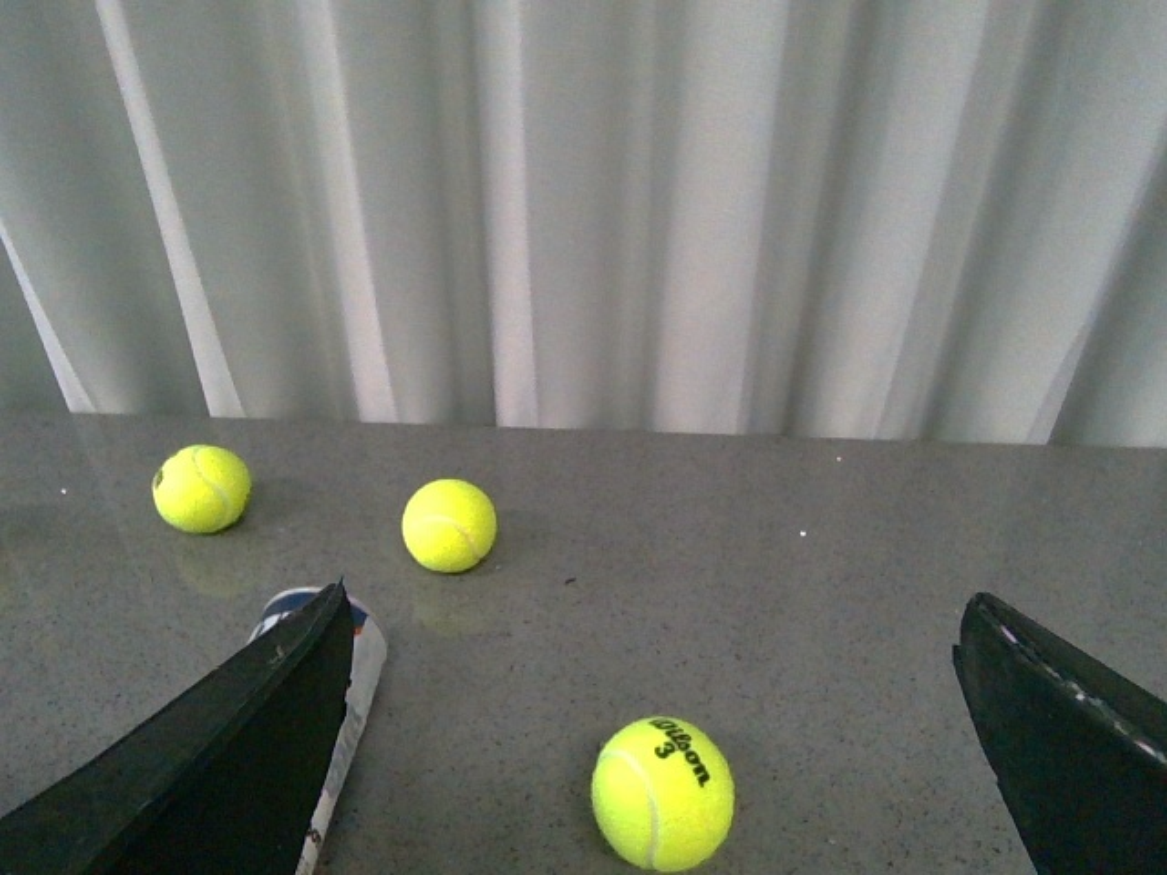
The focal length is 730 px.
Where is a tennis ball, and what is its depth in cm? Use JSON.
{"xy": [662, 782], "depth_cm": 31.9}
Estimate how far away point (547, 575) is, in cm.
53.5
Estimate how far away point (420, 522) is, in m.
0.508
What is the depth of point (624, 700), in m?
0.435
